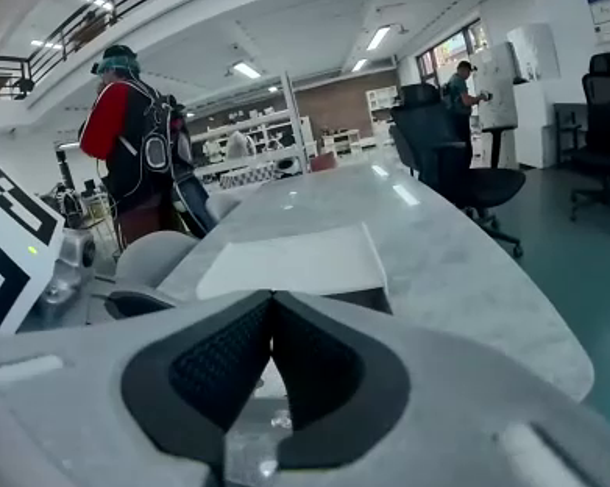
The camera is separated from the surface at (272, 336) by 4.4 in.
The camera is separated from the surface at (223, 38) by 90.1 in.
The camera is separated from the surface at (192, 266) by 21.3 in.
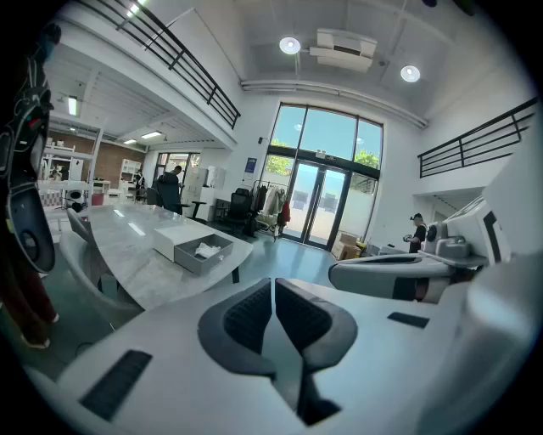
The camera is separated from the surface at (202, 217) by 137.0 in.
The camera is separated from the surface at (340, 187) by 136.0 in.
The camera is separated from the surface at (338, 223) by 138.5 in.
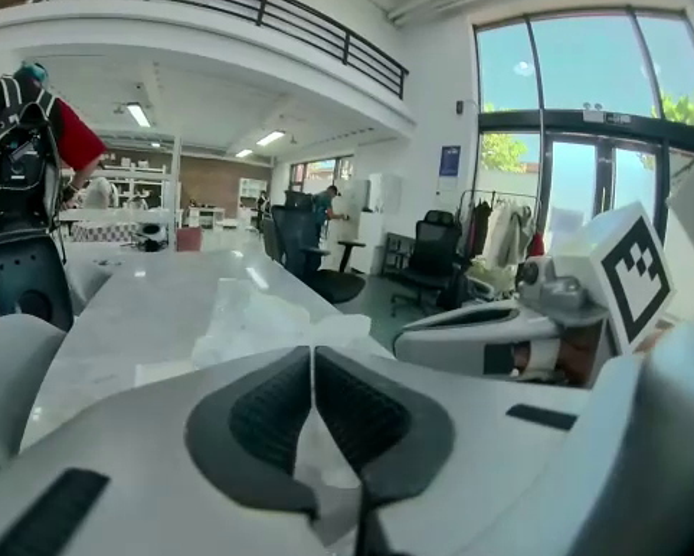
The camera is separated from the surface at (290, 149) by 179.4 in.
The camera is separated from the surface at (364, 126) by 127.0 in.
The camera is separated from the surface at (229, 173) by 170.9 in.
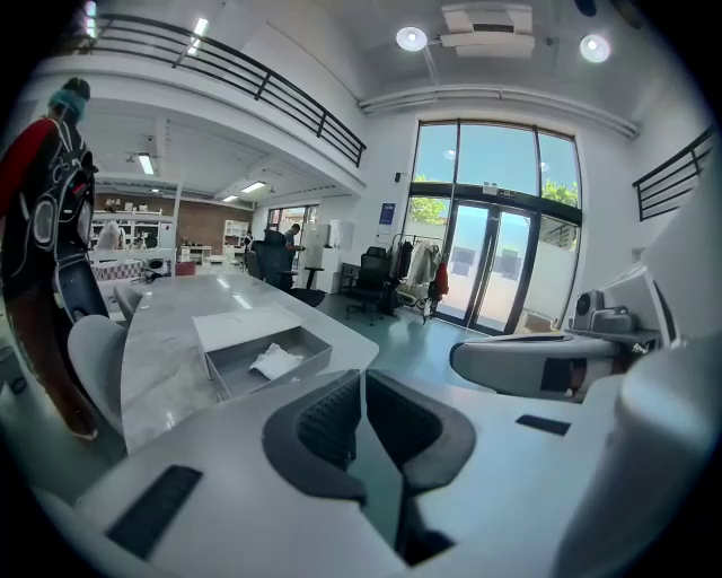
The camera is separated from the surface at (518, 270) by 96.3 in.
The camera is separated from the surface at (339, 292) by 150.1 in.
The camera is separated from the surface at (449, 176) by 111.0 in.
